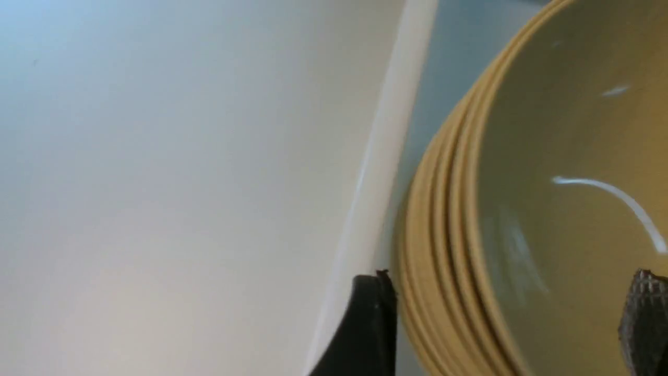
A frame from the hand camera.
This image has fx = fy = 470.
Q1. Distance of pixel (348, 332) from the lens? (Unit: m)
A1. 0.094 meters

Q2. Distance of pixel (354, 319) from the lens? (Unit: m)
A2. 0.098 meters

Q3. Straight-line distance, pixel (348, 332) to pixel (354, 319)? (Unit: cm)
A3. 0.5 centimeters

